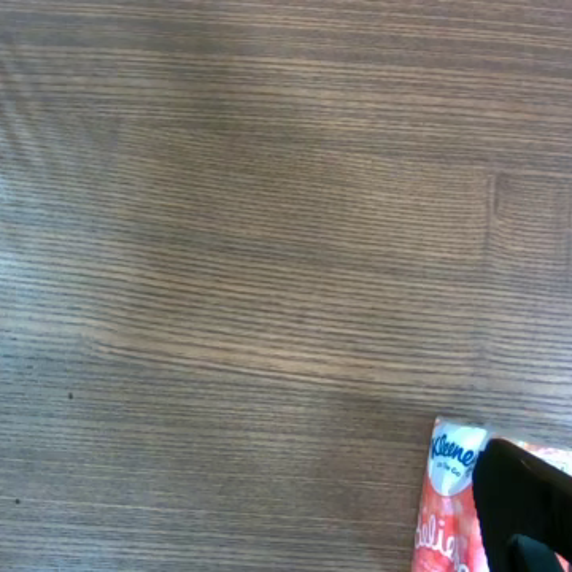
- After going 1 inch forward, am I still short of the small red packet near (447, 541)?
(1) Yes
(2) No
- 1
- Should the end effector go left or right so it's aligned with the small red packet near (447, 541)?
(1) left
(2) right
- 2
